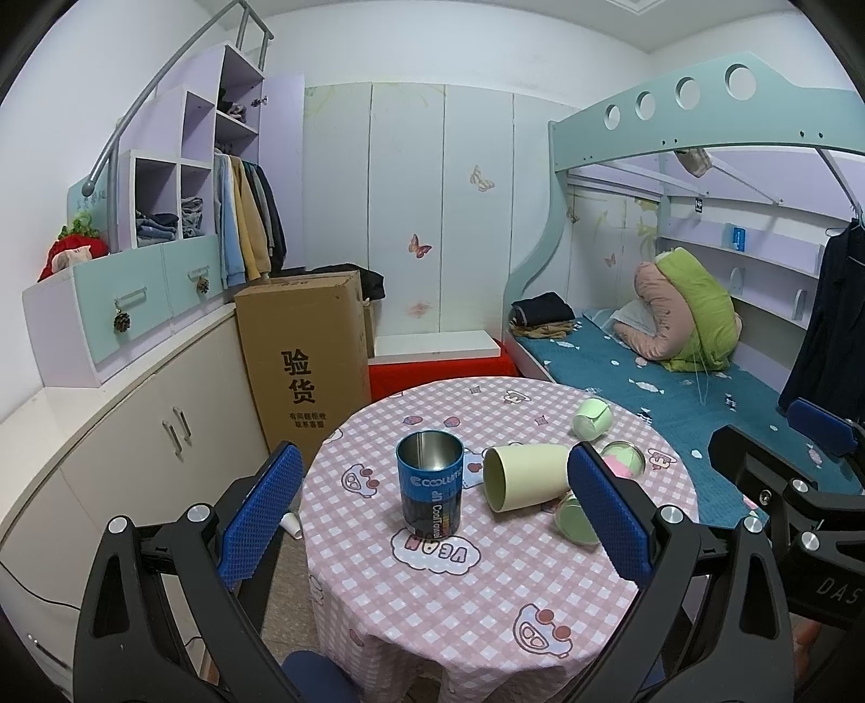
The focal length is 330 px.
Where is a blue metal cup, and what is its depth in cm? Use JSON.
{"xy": [430, 482], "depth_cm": 28.9}
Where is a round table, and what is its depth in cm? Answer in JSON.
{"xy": [465, 611], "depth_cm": 24.1}
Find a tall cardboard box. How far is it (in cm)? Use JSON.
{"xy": [308, 352], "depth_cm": 114.2}
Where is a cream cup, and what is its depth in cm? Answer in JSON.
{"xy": [522, 476], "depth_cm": 33.4}
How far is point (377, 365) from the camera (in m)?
1.578
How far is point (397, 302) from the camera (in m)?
1.858
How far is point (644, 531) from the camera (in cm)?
6.0
